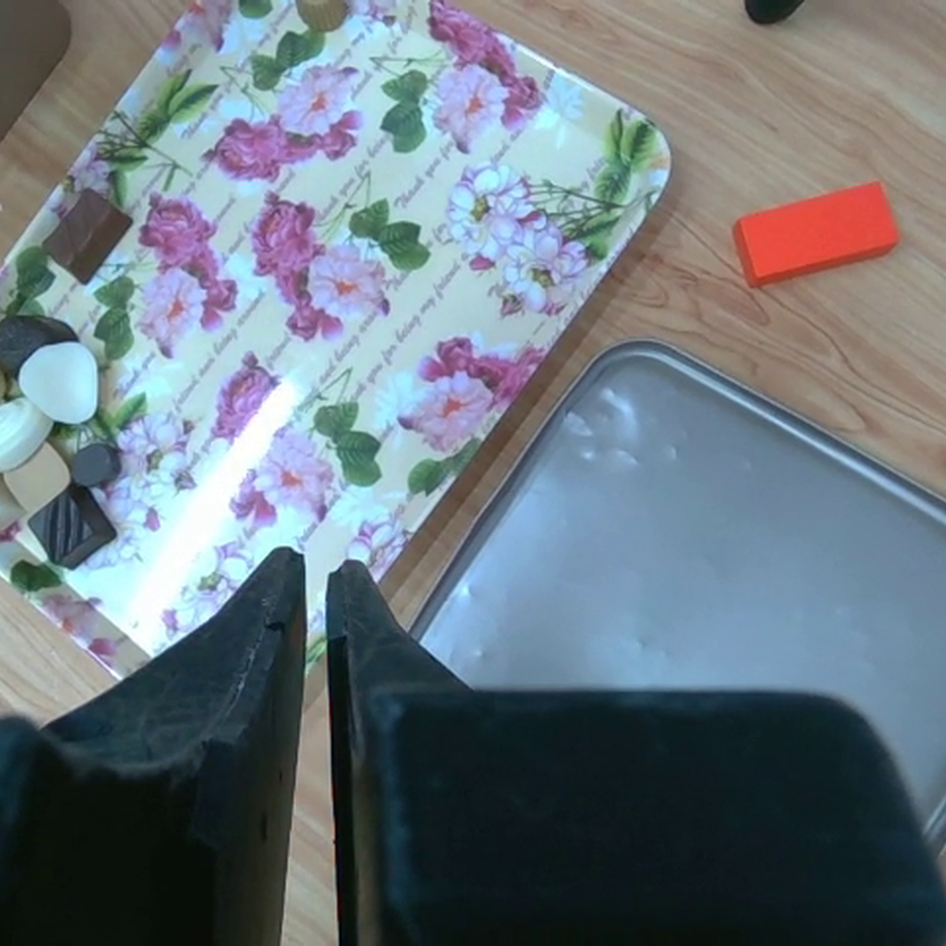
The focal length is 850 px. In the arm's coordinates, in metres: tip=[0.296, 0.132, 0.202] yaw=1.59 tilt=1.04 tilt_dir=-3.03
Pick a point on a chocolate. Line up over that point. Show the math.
Chocolate: pixel (28, 334)
Going straight down, the gripper lands at: (415, 589)
Offset right in the image ~ -0.159 m
Offset up in the image ~ 0.107 m
Image right, in the arm's axes = (cos(yaw), sin(yaw)) = (cos(1.59), sin(1.59)) = (-0.019, 1.000)
Image up, in the arm's axes = (-sin(yaw), cos(yaw)) = (-1.000, -0.019)
Move = offset right * image right + offset up * image up = -0.159 * (-0.019, 1.000) + 0.107 * (-1.000, -0.019) = (-0.104, -0.161) m
Goal = tip + move = (0.296, 0.132) + (-0.104, -0.161) = (0.192, -0.029) m
Length of the move = sqrt((-0.104)**2 + (-0.161)**2) = 0.192 m
Lined up before the move (within 0.02 m)? 0.192 >= 0.02, so no
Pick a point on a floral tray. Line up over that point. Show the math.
Floral tray: pixel (383, 186)
Going straight down, the gripper lands at: (415, 589)
Offset right in the image ~ -0.010 m
Offset up in the image ~ 0.164 m
Image right, in the arm's axes = (cos(yaw), sin(yaw)) = (cos(1.59), sin(1.59)) = (-0.019, 1.000)
Image up, in the arm's axes = (-sin(yaw), cos(yaw)) = (-1.000, -0.019)
Move = offset right * image right + offset up * image up = -0.010 * (-0.019, 1.000) + 0.164 * (-1.000, -0.019) = (-0.164, -0.013) m
Goal = tip + move = (0.296, 0.132) + (-0.164, -0.013) = (0.132, 0.119) m
Length of the move = sqrt((-0.164)**2 + (-0.013)**2) = 0.165 m
Lined up before the move (within 0.02 m)? 0.165 >= 0.02, so no
